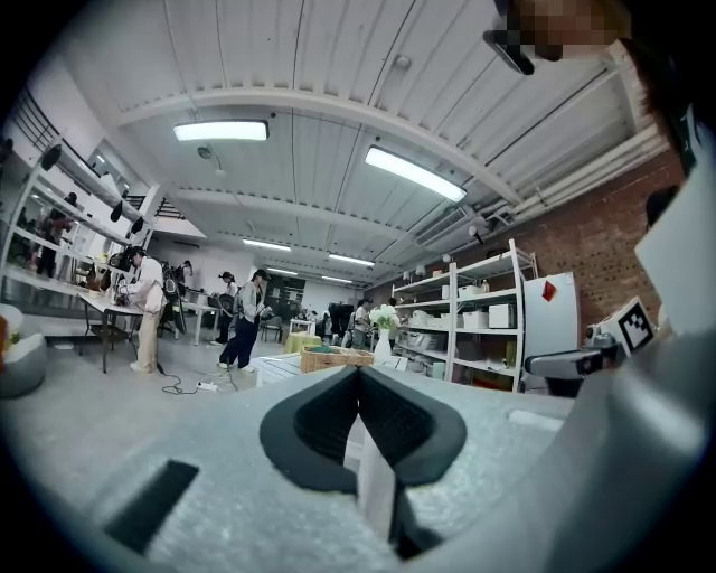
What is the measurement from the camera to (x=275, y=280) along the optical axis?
5117 mm

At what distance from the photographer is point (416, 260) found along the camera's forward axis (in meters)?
4.806

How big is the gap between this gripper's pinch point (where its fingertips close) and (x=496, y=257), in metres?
2.418

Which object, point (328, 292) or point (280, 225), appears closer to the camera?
point (280, 225)

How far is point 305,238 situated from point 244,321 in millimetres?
2741

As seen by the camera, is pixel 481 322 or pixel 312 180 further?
pixel 312 180

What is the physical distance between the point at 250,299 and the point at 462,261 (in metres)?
3.906

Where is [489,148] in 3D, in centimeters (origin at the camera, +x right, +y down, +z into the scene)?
(150.7, -154.7, 133.6)

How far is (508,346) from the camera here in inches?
64.52

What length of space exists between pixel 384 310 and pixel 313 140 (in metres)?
2.101

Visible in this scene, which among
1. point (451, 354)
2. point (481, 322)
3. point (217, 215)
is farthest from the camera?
point (217, 215)

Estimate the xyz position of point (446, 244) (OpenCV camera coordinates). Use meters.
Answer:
(1.828, -0.789, 3.214)

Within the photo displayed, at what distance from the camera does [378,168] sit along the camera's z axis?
6.559 feet

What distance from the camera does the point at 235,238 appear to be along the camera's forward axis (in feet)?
14.049

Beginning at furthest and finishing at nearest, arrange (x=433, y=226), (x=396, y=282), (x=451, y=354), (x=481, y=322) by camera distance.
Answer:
1. (x=396, y=282)
2. (x=433, y=226)
3. (x=451, y=354)
4. (x=481, y=322)

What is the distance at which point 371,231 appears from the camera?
326.7 centimetres

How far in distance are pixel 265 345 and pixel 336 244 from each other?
10.668 feet

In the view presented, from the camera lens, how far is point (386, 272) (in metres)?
5.658

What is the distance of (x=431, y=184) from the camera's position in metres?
1.650

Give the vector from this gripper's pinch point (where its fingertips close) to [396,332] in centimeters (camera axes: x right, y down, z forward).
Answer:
(88.7, 112.0, 369.3)

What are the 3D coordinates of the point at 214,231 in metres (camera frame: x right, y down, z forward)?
(-4.287, -1.541, 4.035)

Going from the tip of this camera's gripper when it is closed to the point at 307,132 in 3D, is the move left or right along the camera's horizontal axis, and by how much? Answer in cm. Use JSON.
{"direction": "left", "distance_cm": 60.0}

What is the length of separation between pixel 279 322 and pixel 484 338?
498.2 cm

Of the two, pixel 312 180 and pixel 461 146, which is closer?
pixel 461 146

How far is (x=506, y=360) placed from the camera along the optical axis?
1.538 m

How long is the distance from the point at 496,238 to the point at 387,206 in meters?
1.956

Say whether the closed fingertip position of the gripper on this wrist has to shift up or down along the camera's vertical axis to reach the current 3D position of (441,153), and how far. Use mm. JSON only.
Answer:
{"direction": "up", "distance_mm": 1410}
